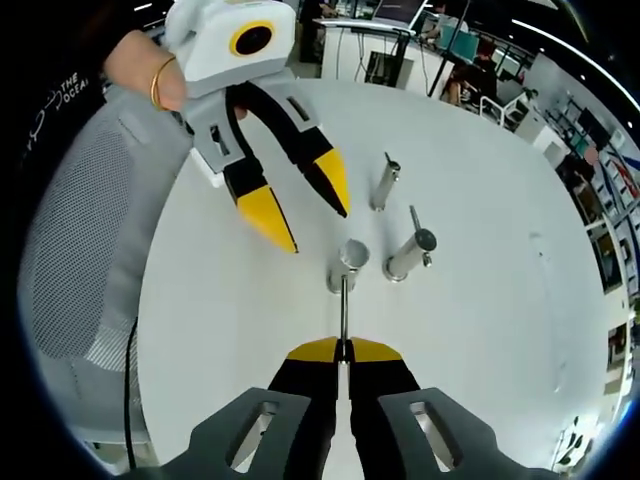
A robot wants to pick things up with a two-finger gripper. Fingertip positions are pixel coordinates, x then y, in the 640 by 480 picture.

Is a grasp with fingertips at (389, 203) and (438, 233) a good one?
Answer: No

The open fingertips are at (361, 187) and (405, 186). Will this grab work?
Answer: Yes

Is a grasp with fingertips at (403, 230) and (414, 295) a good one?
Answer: Yes

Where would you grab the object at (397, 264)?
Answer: [[379, 259], [436, 255]]

